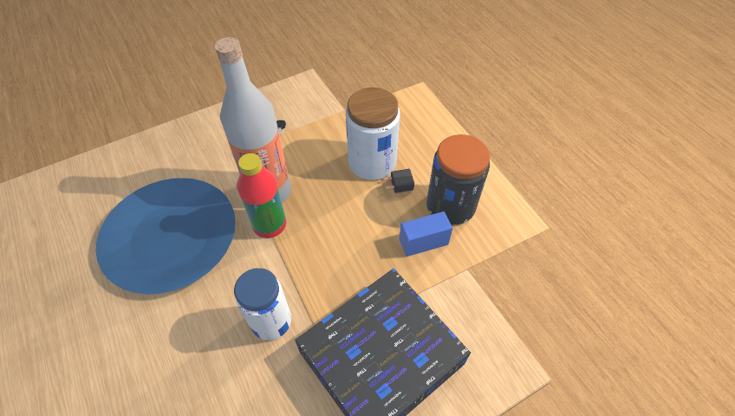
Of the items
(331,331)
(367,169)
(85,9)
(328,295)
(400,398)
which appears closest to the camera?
(400,398)

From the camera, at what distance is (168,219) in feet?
2.642

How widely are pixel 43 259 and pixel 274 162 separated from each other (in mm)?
403

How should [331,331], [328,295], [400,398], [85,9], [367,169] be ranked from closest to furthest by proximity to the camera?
[400,398]
[331,331]
[328,295]
[367,169]
[85,9]

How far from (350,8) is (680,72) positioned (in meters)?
1.404

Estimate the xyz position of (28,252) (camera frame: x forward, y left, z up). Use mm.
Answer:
(776, 546, -72)

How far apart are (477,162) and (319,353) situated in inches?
13.57

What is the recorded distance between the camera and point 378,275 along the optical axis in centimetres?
74.9

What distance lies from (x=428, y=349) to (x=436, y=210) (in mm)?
239

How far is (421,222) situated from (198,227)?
14.47 inches

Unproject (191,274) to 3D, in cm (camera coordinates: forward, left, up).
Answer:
(73.7, 26.8, -10.1)

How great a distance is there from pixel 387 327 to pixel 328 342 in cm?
8.1

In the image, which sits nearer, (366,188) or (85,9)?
(366,188)

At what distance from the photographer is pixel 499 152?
1699mm

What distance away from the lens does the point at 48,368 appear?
0.671 meters

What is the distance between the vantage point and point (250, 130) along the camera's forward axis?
2.188 feet

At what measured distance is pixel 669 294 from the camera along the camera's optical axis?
4.570 feet

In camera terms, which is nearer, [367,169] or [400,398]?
[400,398]

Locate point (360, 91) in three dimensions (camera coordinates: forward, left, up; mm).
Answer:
(773, 12, 187)

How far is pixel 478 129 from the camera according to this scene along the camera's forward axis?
5.777 ft

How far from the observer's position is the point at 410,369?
61.3 cm

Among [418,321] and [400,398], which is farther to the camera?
[418,321]

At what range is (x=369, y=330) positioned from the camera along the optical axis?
0.642m
